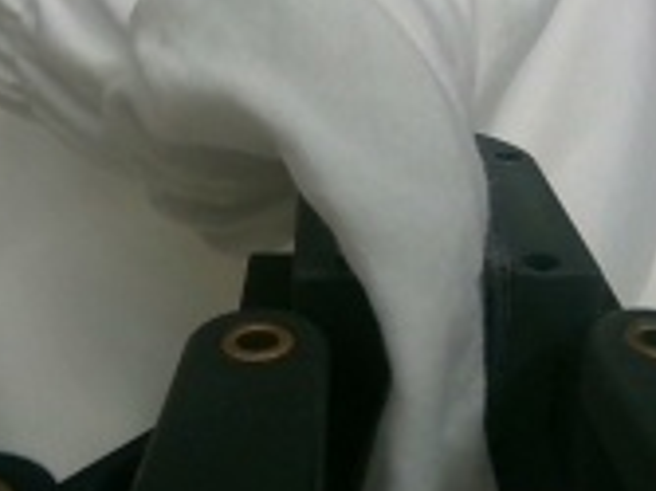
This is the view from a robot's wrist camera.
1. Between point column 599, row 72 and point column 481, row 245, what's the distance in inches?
3.6 inches
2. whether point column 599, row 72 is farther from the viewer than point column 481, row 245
Yes
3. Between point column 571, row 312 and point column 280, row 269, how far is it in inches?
1.2 inches
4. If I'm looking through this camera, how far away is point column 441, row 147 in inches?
3.4 inches
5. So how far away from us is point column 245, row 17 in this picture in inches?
3.6 inches
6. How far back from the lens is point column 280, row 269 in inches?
3.6 inches
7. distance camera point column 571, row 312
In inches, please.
3.2 inches
